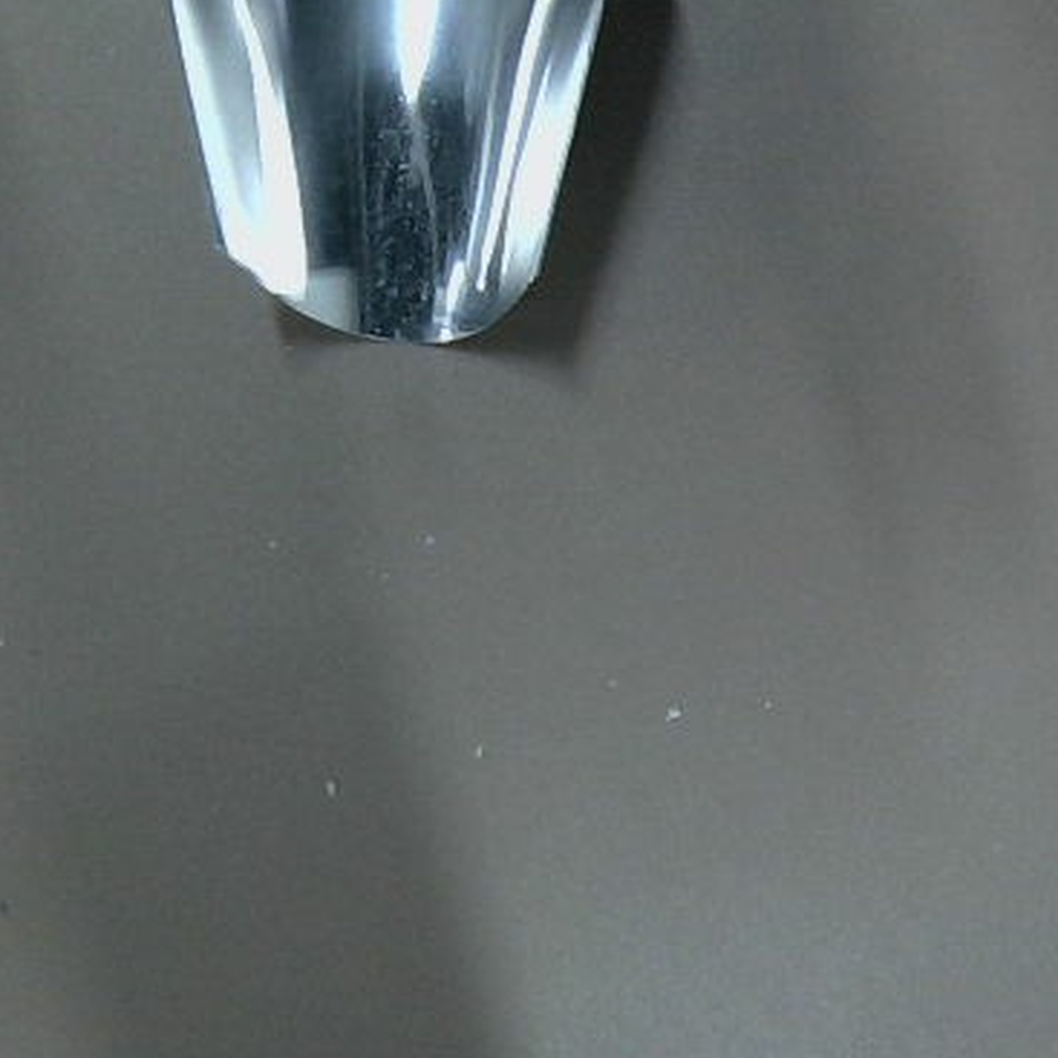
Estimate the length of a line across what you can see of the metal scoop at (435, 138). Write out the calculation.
Real size ≈ 7.8 cm
Edges: (200, 138), (572, 138)
Size in the image = 572 − 200 = 372 px
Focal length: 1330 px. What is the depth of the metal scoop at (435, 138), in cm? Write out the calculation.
Depth = focal length × real size ÷ size in the image = 1330 × 7.8 ÷ 372 = 27.9 cm
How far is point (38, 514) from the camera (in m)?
0.308
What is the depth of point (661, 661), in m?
0.313
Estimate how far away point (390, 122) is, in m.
0.286
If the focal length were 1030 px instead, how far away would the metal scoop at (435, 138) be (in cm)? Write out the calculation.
Depth = focal length × real size ÷ size in the image = 1030 × 7.8 ÷ 372 = 21.6 cm
